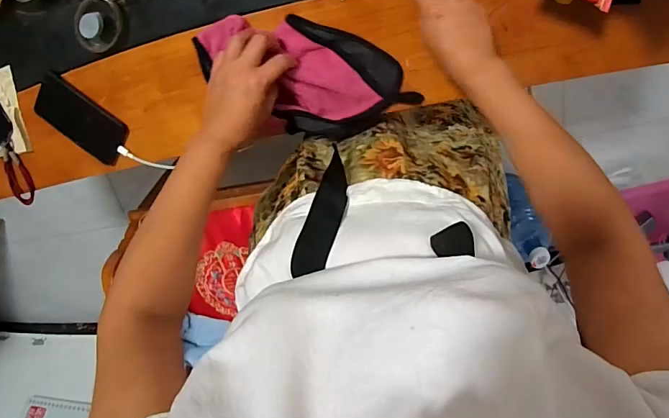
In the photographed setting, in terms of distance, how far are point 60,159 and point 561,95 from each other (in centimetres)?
142.1

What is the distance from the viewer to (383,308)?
0.292 metres

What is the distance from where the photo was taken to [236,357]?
0.951 ft

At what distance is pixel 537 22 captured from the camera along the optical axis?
504 millimetres

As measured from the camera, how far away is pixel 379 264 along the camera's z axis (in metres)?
0.354

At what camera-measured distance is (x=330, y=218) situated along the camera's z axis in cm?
41.6

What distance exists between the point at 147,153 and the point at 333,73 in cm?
31.0

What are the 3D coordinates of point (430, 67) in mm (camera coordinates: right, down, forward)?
(122, -181, 539)

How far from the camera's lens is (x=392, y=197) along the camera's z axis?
1.436 ft

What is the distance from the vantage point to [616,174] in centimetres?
131.3

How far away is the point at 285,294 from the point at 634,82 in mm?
1498

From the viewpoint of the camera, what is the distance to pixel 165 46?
0.529 metres

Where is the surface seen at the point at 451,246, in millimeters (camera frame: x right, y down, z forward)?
(97, 33, 363)

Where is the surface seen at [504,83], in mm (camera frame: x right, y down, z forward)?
(167, -122, 401)

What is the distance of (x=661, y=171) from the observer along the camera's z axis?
1.323 metres
